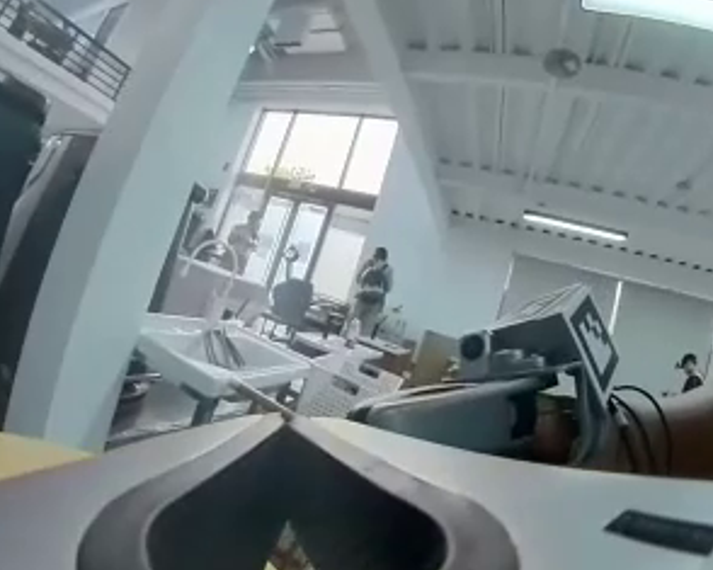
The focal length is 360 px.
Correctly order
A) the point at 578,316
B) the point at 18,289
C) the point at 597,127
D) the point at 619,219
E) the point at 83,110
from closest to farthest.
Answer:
the point at 578,316 → the point at 18,289 → the point at 597,127 → the point at 619,219 → the point at 83,110

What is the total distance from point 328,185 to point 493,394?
589.4cm

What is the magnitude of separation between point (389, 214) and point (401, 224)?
0.830 ft

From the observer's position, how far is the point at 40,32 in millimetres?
3549

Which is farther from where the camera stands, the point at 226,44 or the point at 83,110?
the point at 83,110

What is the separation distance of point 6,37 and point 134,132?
590.9 cm

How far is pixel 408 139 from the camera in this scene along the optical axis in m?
3.19

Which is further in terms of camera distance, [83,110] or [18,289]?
[83,110]

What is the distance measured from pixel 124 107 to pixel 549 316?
1.01 meters

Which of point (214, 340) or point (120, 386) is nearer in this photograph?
point (120, 386)

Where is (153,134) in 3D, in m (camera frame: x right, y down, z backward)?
(-0.471, -0.348, -0.724)

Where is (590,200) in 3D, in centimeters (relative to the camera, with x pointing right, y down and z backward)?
(254.5, -83.0, -364.2)

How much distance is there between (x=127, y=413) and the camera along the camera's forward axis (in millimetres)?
1284

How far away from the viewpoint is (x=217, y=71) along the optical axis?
2.712 feet

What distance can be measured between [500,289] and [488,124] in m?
3.04

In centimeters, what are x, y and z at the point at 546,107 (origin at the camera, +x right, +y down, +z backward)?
(150.3, -129.3, -250.4)

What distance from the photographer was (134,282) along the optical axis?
811 mm

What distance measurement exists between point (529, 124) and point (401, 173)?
3180mm

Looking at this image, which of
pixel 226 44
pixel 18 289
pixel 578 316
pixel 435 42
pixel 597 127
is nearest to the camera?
pixel 578 316

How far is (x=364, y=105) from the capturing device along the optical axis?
228.53 inches

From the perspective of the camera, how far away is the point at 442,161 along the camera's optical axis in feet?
13.20

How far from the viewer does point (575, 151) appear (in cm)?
297.3

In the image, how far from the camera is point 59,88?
13.675 feet
